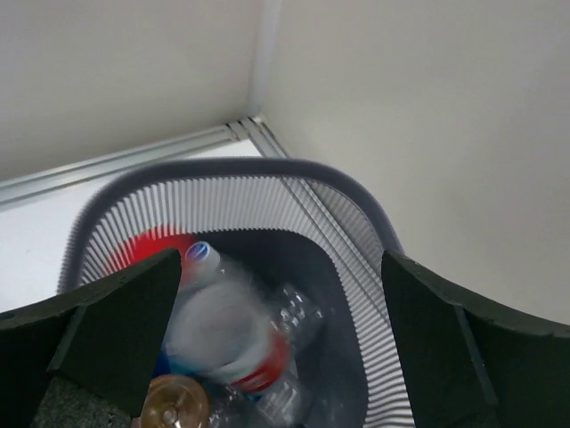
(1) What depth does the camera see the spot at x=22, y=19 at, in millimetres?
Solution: 425 mm
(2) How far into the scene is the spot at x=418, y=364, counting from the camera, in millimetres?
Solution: 105 mm
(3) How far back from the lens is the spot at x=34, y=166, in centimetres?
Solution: 58.1 cm
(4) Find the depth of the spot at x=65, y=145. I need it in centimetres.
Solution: 58.6 cm
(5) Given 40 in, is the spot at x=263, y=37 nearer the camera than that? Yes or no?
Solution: Yes
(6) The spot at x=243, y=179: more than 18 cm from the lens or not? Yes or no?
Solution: Yes
